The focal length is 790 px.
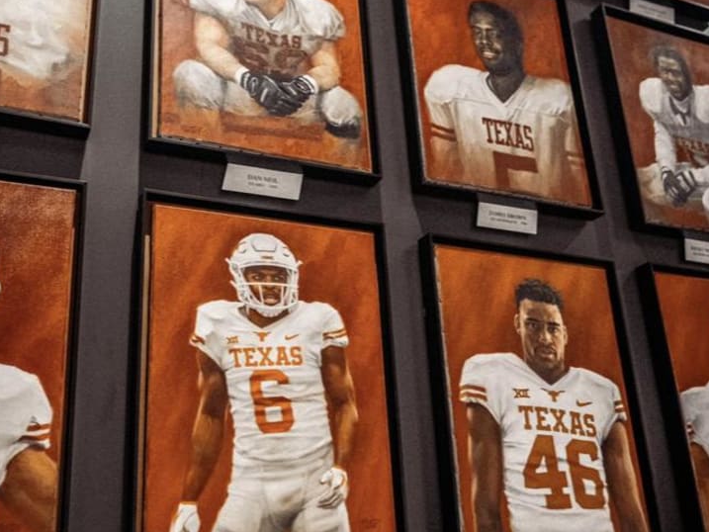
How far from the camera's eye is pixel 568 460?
148 cm

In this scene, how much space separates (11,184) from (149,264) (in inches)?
9.9

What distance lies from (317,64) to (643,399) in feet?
3.09

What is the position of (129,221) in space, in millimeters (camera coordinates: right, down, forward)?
(-386, -75, 1323)

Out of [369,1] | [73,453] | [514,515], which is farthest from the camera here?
[369,1]

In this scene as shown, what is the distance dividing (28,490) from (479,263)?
91 centimetres

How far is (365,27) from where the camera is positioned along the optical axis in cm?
164

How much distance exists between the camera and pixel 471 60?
1.74 metres

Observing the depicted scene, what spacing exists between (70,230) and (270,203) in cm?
37

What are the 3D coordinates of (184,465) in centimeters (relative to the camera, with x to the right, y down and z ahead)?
(-26, 30, 118)

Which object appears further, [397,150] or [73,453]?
[397,150]

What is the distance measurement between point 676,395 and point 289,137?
3.06ft

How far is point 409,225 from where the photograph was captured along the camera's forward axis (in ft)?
5.15

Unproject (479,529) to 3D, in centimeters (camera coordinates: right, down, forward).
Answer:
(21, 44, 135)

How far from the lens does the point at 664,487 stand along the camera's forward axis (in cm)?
161

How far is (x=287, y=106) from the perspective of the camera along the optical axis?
1491mm

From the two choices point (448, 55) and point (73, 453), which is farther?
point (448, 55)

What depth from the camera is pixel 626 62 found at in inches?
76.9

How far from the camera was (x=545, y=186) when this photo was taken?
170 centimetres

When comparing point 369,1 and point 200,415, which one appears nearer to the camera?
point 200,415

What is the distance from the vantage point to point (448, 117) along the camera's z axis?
1.65 meters

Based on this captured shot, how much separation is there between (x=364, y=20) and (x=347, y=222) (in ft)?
1.56

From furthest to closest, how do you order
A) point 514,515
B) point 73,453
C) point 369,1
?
point 369,1
point 514,515
point 73,453
